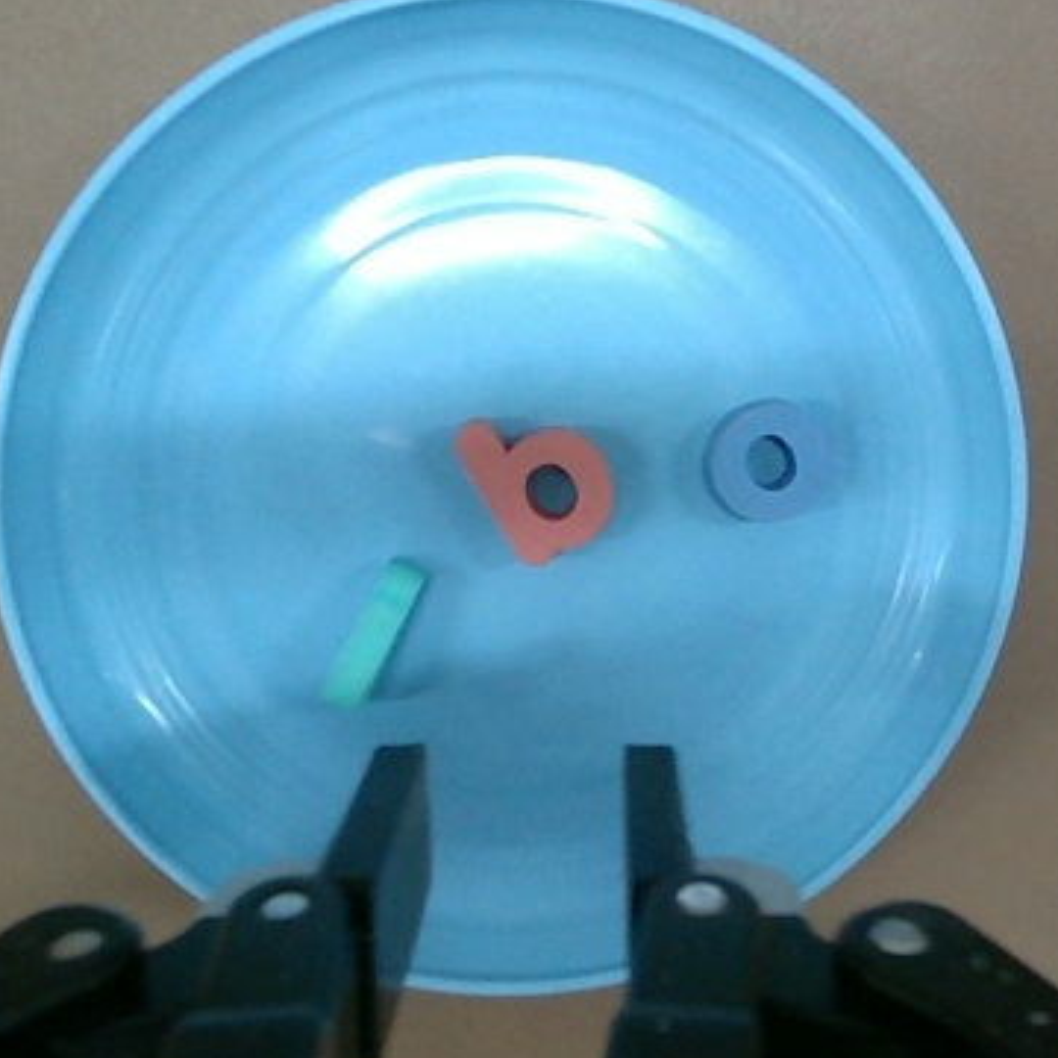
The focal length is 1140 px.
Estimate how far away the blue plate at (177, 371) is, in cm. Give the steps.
Real size: about 19.5 cm
Opposite edges: (31, 282), (987, 678)
Apparent size = sqrt((987 - 31)^2 + (678 - 282)^2) = 1035 px
Depth = focal length * real size / apparent size = 1140 * 19.5 / 1035 = 21.5 cm
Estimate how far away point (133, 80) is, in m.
0.23
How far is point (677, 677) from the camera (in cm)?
24.0
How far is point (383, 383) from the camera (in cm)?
23.1
